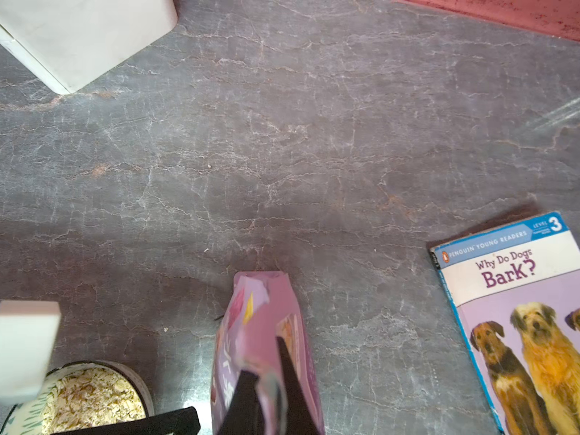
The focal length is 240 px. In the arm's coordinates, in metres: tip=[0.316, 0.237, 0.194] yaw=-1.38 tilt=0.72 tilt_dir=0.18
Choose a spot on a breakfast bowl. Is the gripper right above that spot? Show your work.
Breakfast bowl: pixel (28, 415)
Where the gripper would land: (265, 352)
Error right in the image ≈ -0.192 m
Error up in the image ≈ -0.076 m
Image right, in the arm's axes = (cos(yaw), sin(yaw)) = (cos(-1.38), sin(-1.38)) = (0.190, -0.982)
Image up, in the arm's axes = (-sin(yaw), cos(yaw)) = (0.982, 0.190)
Move = error right * image right + error up * image up = -0.192 * (0.190, -0.982) + (-0.076) * (0.982, 0.190) = (-0.111, 0.174) m
Target = tip + move = (0.316, 0.237) + (-0.111, 0.174) = (0.205, 0.411) m
Distance to move = sqrt((-0.111)^2 + 0.174^2) = 0.206 m
Lined up (within 0.02 m)? 0.206 >= 0.02, so no
